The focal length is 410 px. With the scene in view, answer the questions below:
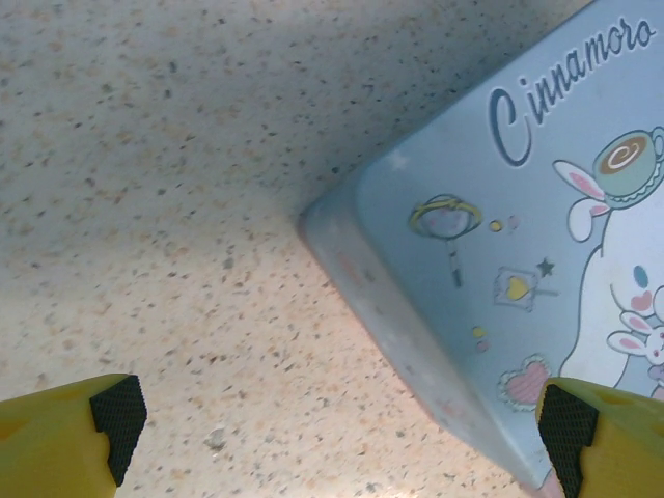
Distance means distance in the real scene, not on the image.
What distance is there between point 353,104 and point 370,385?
0.129 metres

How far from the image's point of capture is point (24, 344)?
145 mm

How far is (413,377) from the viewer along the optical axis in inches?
6.37

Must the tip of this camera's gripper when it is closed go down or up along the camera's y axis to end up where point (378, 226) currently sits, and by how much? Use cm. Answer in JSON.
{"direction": "up", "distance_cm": 4.0}

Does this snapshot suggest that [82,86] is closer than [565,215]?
No

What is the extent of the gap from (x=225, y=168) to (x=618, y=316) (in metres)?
0.153

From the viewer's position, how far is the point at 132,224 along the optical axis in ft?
0.517

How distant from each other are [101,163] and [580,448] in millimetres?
174

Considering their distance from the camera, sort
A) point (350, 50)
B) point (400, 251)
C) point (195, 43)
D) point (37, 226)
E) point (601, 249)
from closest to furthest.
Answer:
1. point (400, 251)
2. point (601, 249)
3. point (37, 226)
4. point (195, 43)
5. point (350, 50)

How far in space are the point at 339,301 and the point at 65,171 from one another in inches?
4.74

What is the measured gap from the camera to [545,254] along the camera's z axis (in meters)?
0.120

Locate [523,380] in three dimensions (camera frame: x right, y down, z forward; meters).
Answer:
(0.055, 0.038, 0.116)

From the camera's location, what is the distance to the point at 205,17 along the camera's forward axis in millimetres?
170

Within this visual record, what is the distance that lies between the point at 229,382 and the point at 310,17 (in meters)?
0.165

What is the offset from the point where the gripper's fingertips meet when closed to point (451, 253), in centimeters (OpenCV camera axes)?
(3.2, -3.3, 1.8)

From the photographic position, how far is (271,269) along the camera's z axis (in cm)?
17.2

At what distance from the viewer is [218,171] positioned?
16.8 centimetres

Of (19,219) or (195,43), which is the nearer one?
(19,219)

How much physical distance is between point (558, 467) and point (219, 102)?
0.168 m

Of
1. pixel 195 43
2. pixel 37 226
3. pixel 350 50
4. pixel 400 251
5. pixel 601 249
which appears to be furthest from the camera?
pixel 350 50

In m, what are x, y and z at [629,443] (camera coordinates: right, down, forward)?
(0.049, 0.032, 0.066)

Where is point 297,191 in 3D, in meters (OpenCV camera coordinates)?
(-0.015, -0.025, 0.177)

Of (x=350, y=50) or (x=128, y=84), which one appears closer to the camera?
(x=128, y=84)

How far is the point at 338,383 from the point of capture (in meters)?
0.178

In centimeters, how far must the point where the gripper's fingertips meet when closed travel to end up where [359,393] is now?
9.3

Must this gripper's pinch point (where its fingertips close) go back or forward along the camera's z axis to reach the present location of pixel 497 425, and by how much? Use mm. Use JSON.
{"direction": "forward", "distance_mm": 20}

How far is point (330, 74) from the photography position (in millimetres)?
185
